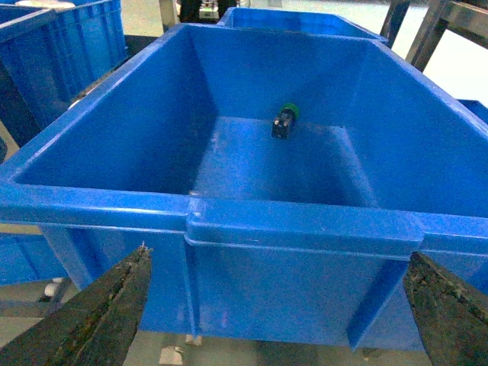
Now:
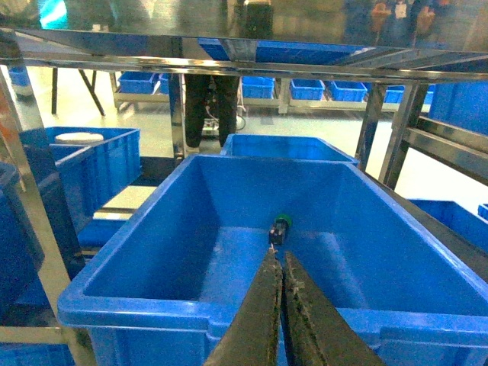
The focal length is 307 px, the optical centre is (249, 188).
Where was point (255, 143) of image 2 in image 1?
[261, 20]
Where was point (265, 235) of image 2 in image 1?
[268, 127]
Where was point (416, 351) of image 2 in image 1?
[455, 261]
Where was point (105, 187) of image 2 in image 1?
[83, 68]
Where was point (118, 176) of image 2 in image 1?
[99, 56]
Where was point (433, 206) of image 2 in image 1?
hidden
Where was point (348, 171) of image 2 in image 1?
[374, 50]
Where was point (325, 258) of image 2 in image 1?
[335, 153]
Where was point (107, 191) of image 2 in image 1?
[87, 73]
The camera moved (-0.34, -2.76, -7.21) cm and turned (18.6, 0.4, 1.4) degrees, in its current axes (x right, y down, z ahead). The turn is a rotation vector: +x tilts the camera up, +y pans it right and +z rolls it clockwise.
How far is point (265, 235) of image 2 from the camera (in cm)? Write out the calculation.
In image 1: (268, 127)
Lens distortion: small
Corrected for the turn = (268, 127) rotated by (-18.6, -0.4, -1.4) degrees = (265, 227)
Disparity in y = 227 − 235 = -8 px, too small to triangulate
Depth ≈ 67.9 cm
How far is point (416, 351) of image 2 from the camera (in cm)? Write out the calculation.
In image 1: (455, 261)
Lens distortion: small
Corrected for the turn = (455, 261) rotated by (-18.6, -0.4, -1.4) degrees = (484, 373)
Disparity in x = 484 − 416 = 68 px
Pixels from centre = 484 − 249 = 235 px
Depth = (focal length × move right − pixels from centre × move ahead) / disparity = (307 × (-0.34) − 235 × (-7.21)) / 68 = (-104.38 − (-1694.35)) / 68 = 1589.97 / 68 = 23.4 cm
